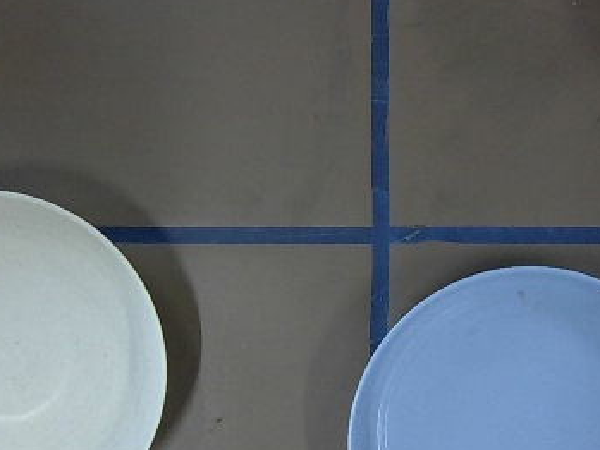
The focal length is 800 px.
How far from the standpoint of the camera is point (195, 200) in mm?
471

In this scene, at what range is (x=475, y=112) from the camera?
17.98 inches

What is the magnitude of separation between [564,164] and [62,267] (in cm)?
29.5

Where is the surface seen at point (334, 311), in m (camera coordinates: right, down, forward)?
(0.020, 0.051, 0.470)

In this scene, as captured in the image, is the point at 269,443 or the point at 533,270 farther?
the point at 269,443

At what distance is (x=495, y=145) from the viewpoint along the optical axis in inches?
18.00

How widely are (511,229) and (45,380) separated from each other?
0.936 feet

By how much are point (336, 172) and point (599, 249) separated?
6.29 inches

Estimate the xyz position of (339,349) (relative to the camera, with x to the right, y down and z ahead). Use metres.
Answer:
(0.023, 0.074, 0.472)

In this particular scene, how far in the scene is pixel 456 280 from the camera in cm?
46.4

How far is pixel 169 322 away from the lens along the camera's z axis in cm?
47.6

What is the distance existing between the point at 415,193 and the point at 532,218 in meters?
0.070

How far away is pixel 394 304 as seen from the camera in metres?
0.468

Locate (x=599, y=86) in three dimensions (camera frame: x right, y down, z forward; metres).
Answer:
(0.172, -0.080, 0.451)

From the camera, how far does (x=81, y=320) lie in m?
0.468

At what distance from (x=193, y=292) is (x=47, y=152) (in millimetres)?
119

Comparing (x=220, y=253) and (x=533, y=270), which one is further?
(x=220, y=253)

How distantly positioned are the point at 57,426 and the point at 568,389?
0.298 metres

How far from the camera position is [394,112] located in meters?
0.460

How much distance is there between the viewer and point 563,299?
45.3 cm
